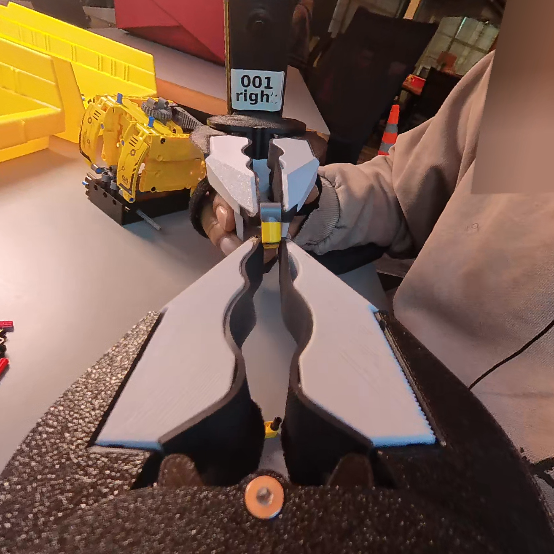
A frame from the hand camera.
In this photo, of the spot at (417, 51) and the spot at (66, 439), the more distant one is the spot at (417, 51).
When the spot at (434, 396) and the spot at (194, 542) are compared by distance to the camera, the closer is the spot at (194, 542).
The depth of the spot at (19, 337) is 223 millimetres.
The camera is separated from the spot at (266, 312) by 317 millimetres.
The real-world distance between the spot at (194, 542) and the spot at (19, 337) is approximately 239 millimetres.
In camera coordinates, the spot at (480, 536) has a depth of 48 millimetres.
The distance separating the spot at (417, 51) and the spot at (434, 396) is roughly 1207 millimetres.
